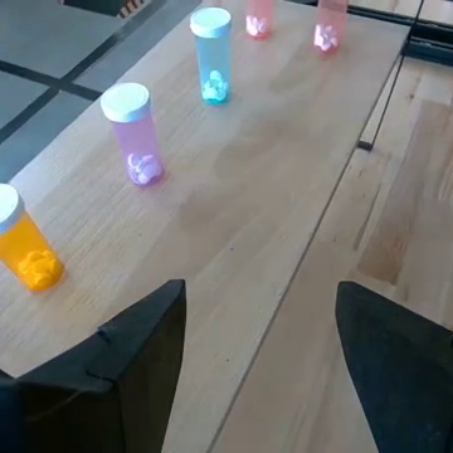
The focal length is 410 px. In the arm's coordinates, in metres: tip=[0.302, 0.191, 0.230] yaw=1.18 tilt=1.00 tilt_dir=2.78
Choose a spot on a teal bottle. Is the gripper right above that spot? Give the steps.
Teal bottle: pixel (213, 57)
Spot straight below the gripper: below the picture
Gap right in the picture ~ -0.025 m
Gap up in the picture ~ 0.217 m
Picture right, in the arm's axes = (cos(yaw), sin(yaw)) = (cos(1.18), sin(1.18)) = (0.381, 0.925)
Picture up, in the arm's axes = (-sin(yaw), cos(yaw)) = (-0.925, 0.381)
Move = gap right * picture right + gap up * picture up = -0.025 * (0.381, 0.925) + 0.217 * (-0.925, 0.381) = (-0.210, 0.060) m
New position = tip + move = (0.302, 0.191) + (-0.210, 0.060) = (0.092, 0.251) m
Length of the move = sqrt((-0.210)**2 + 0.060**2) = 0.218 m
Lined up (within 0.02 m)? 0.218 >= 0.02, so no
